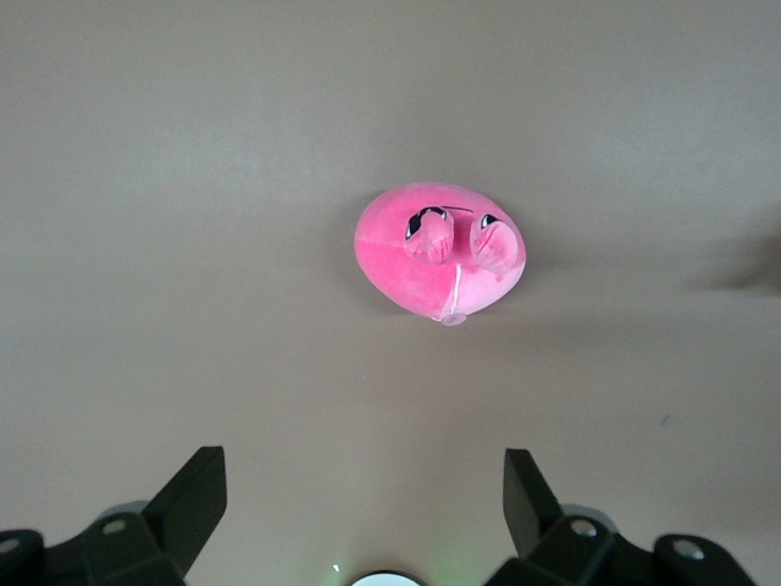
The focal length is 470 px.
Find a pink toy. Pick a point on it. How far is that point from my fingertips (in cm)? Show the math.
Where the fingertips would meet: at (364, 477), depth ~ 16.4 cm
Pink toy: at (441, 249), depth ~ 41.9 cm
Ahead = object depth - fingertip depth = 41.9 - 16.4 = 25.5 cm
Right of the fingertips ~ 5.2 cm
Down from the fingertips ~ -10.5 cm
Straight-line distance = sqrt(ahead**2 + right**2 + down**2) = sqrt(25.5**2 + 5.2**2 + (-10.5)**2) = 28.1 cm
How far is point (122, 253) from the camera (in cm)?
62.0
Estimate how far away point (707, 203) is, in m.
0.580
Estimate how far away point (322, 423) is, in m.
0.658
